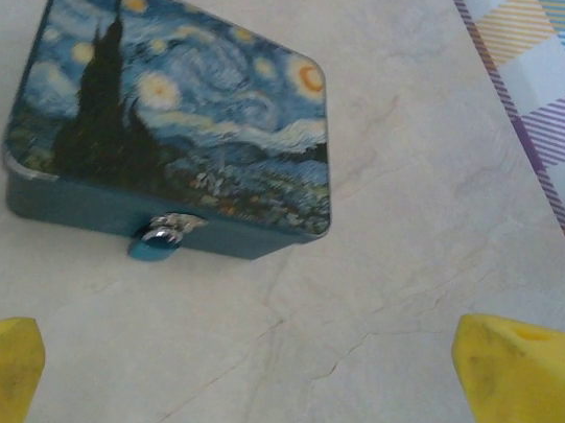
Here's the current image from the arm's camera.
lateral/vertical alignment correction for the dark blue starry-night tin @ [177, 109]
Options: right by 0.035 m and up by 0.013 m | left by 0.035 m and up by 0.013 m
left by 0.035 m and up by 0.013 m
The padlock @ [158, 239] is on the left or the right of the end effector?
Options: right | left
left
gripper pushed 0.3 m where it points... still short of the dark blue starry-night tin @ [177, 109]?
Options: No | Yes
No
How far does the padlock @ [158, 239] lie from the point of view of this shot?
Options: 0.468 m | 0.117 m | 0.234 m | 0.936 m
0.234 m
